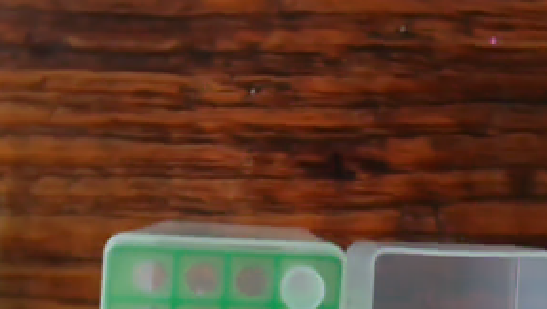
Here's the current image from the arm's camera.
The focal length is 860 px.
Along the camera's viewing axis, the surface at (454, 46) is 44.0 centimetres out.
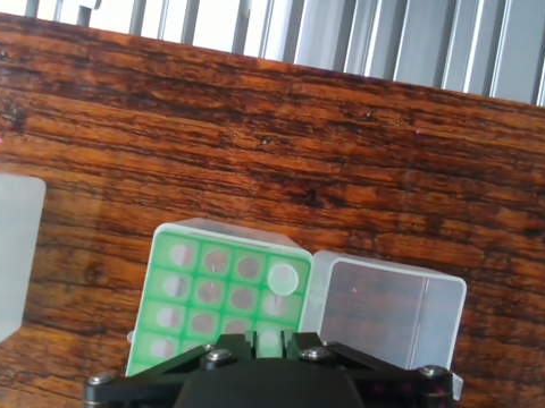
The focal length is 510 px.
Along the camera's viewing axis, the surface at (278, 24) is 40.4 centimetres out.
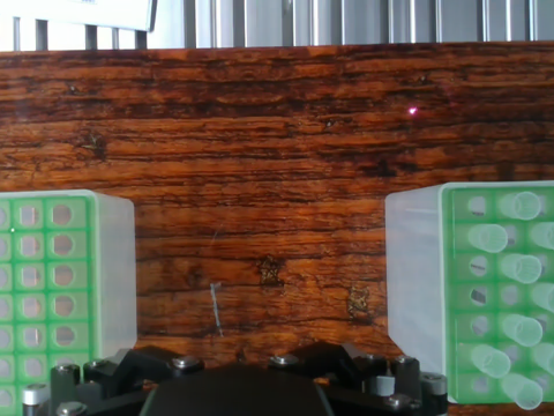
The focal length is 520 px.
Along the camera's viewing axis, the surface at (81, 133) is 41.5 centimetres out.
